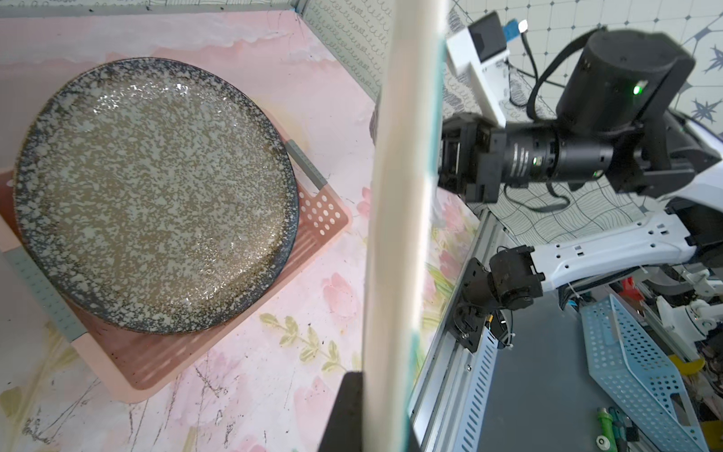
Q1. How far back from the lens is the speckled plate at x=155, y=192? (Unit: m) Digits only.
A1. 0.320

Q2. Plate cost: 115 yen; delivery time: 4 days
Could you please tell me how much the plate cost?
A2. The plate cost 115 yen.

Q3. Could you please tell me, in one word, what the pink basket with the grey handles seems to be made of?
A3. Plastic

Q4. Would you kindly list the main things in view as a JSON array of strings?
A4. ["speckled plate", "pink basket", "floral table covering", "robot arms", "light blue basket", "patterned fabric"]

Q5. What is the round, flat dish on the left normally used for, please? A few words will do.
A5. Serving or holding food

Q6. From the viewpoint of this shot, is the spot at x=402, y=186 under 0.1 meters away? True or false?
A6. true

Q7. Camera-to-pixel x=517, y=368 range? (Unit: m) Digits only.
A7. 0.577

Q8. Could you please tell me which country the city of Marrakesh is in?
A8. Marrakesh is in Morocco.

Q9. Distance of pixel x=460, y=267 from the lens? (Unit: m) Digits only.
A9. 0.639

